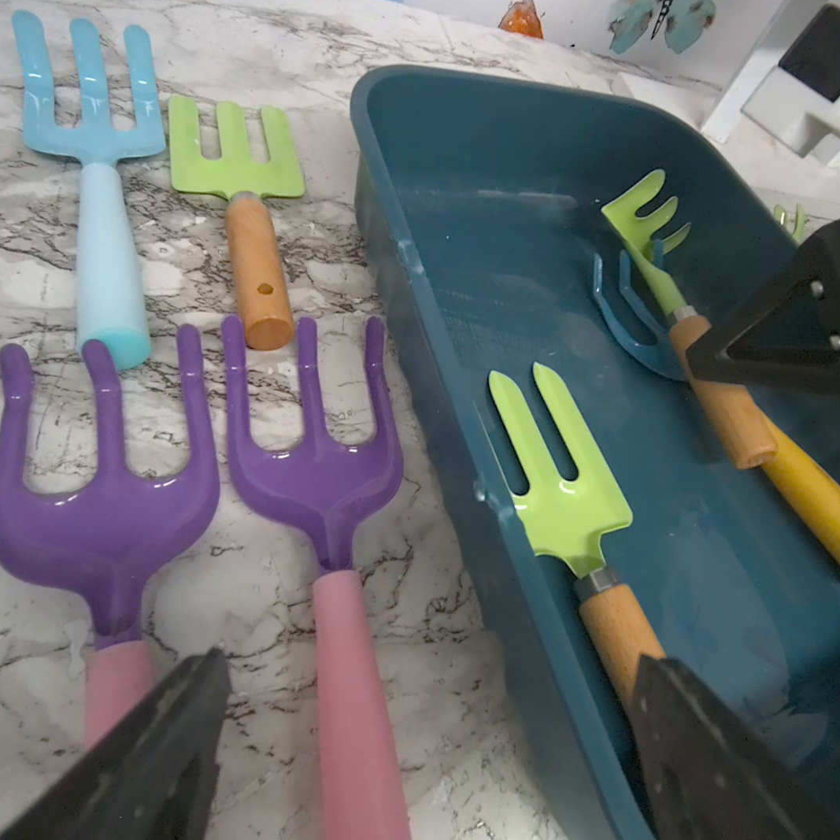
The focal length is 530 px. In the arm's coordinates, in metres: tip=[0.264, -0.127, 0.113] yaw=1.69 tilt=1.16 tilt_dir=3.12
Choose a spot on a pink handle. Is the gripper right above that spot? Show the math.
Pink handle: pixel (359, 713)
Going straight down, the gripper lands at: (347, 734)
Gap right in the picture ≈ 0.003 m
Gap up in the picture ≈ 0.005 m
Picture right, in the arm's axes = (cos(yaw), sin(yaw)) = (cos(1.69), sin(1.69)) = (-0.119, 0.993)
Picture up, in the arm's axes = (-sin(yaw), cos(yaw)) = (-0.993, -0.119)
Move = gap right × picture right + gap up × picture up = 0.003 × (-0.119, 0.993) + 0.005 × (-0.993, -0.119) = (-0.005, 0.002) m
Goal = tip + move = (0.264, -0.127) + (-0.005, 0.002) = (0.259, -0.125) m
Distance to move = √((-0.005)² + 0.002²) = 0.005 m
Lined up (within 0.02 m)? 0.005 < 0.02, so yes
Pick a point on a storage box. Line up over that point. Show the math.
Storage box: pixel (482, 222)
Going straight down, the gripper lands at: (347, 734)
Gap right in the picture ≈ 0.063 m
Gap up in the picture ≈ 0.257 m
Picture right, in the arm's axes = (cos(yaw), sin(yaw)) = (cos(1.69), sin(1.69)) = (-0.119, 0.993)
Picture up, in the arm's axes = (-sin(yaw), cos(yaw)) = (-0.993, -0.119)
Move = gap right × picture right + gap up × picture up = 0.063 × (-0.119, 0.993) + 0.257 × (-0.993, -0.119) = (-0.263, 0.032) m
Goal = tip + move = (0.264, -0.127) + (-0.263, 0.032) = (0.001, -0.095) m
Distance to move = √((-0.263)² + 0.032²) = 0.265 m
Already lined up (within 0.02 m)? 0.265 ≥ 0.02, so no
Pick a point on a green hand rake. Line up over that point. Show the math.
Green hand rake: pixel (642, 211)
Going straight down, the gripper lands at: (347, 734)
Gap right in the picture ≈ 0.170 m
Gap up in the picture ≈ 0.279 m
Picture right, in the arm's axes = (cos(yaw), sin(yaw)) = (cos(1.69), sin(1.69)) = (-0.119, 0.993)
Picture up, in the arm's axes = (-sin(yaw), cos(yaw)) = (-0.993, -0.119)
Move = gap right × picture right + gap up × picture up = 0.170 × (-0.119, 0.993) + 0.279 × (-0.993, -0.119) = (-0.297, 0.136) m
Goal = tip + move = (0.264, -0.127) + (-0.297, 0.136) = (-0.033, 0.009) m
Distance to move = √((-0.297)² + 0.136²) = 0.327 m
Already lined up (within 0.02 m)? 0.327 ≥ 0.02, so no
